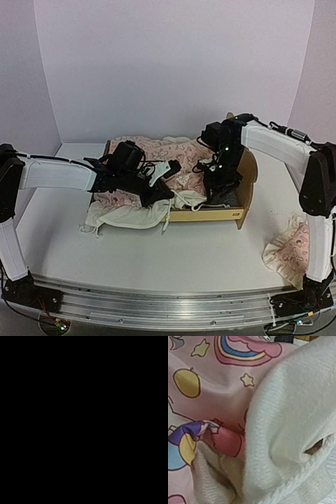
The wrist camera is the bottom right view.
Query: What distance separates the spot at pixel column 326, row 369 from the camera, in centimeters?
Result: 11.6cm
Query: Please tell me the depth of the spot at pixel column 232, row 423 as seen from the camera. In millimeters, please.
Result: 133mm
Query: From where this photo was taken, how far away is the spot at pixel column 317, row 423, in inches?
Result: 4.4in
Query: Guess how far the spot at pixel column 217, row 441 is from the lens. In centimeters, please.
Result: 12.4cm
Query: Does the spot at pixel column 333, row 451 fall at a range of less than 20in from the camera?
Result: Yes
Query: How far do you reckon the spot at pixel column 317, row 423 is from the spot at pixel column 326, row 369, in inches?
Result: 1.0in
